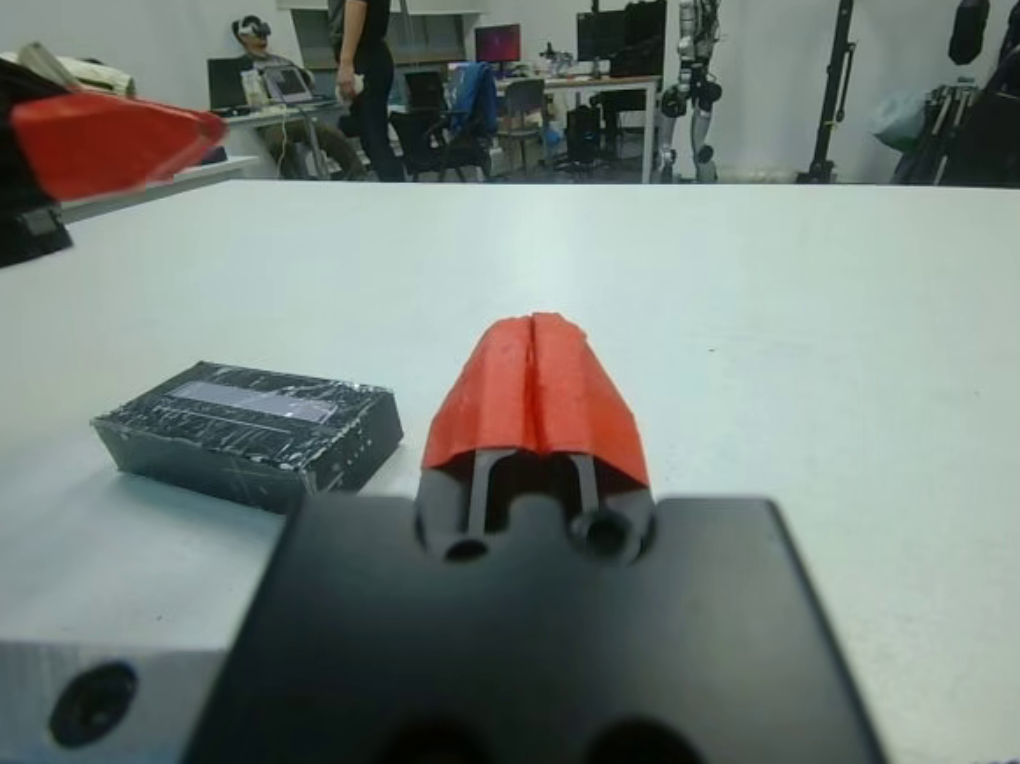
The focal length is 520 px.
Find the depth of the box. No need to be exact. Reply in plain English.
Roughly 20 cm from the viewpoint.

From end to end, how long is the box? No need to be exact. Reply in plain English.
close to 12 cm

